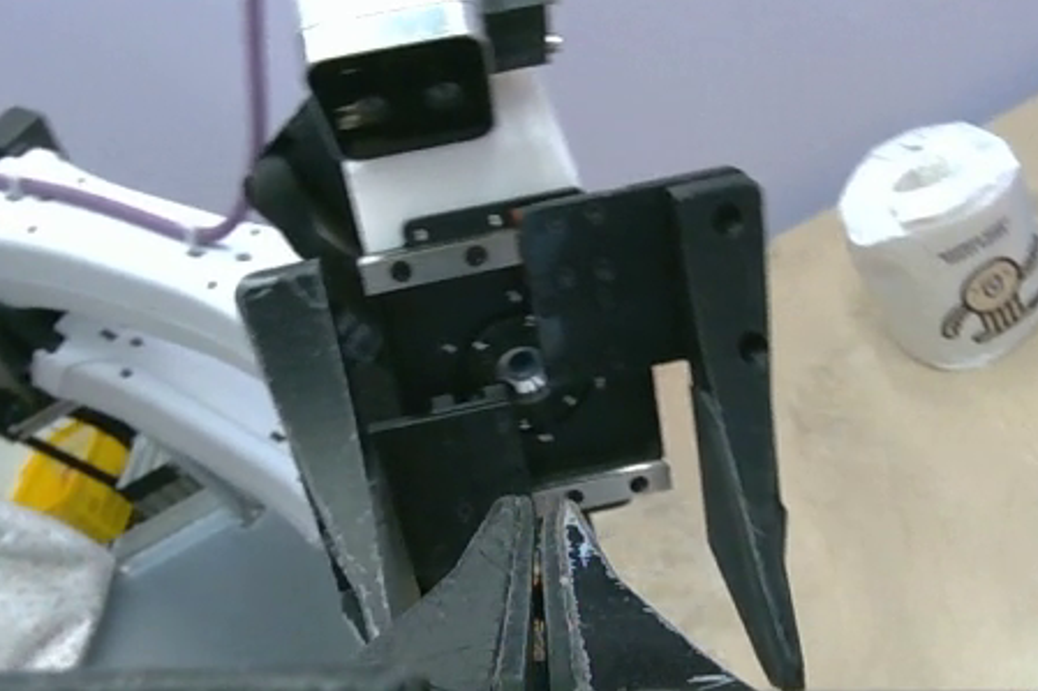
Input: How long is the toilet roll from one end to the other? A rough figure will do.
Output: 152 mm.
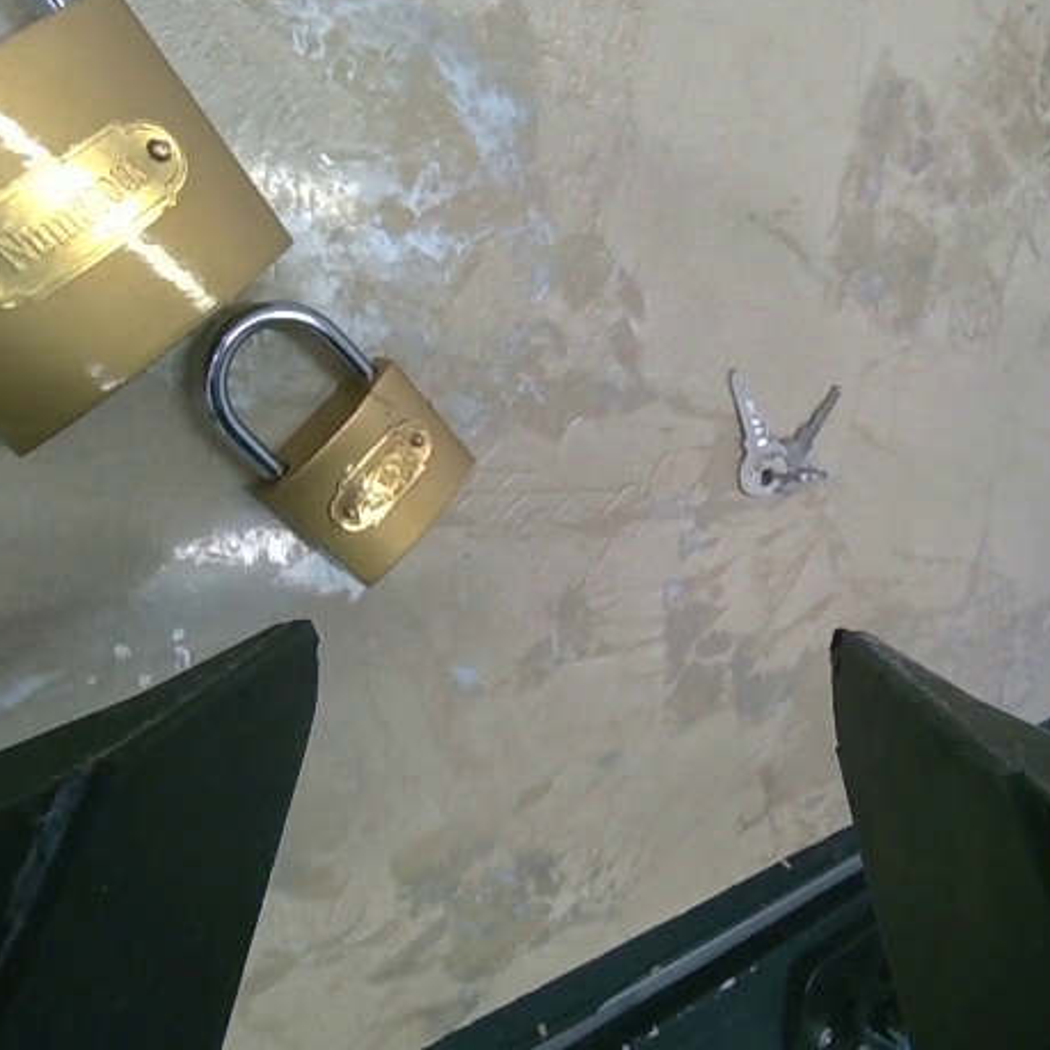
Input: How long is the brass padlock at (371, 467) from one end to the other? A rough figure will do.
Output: 56 mm.
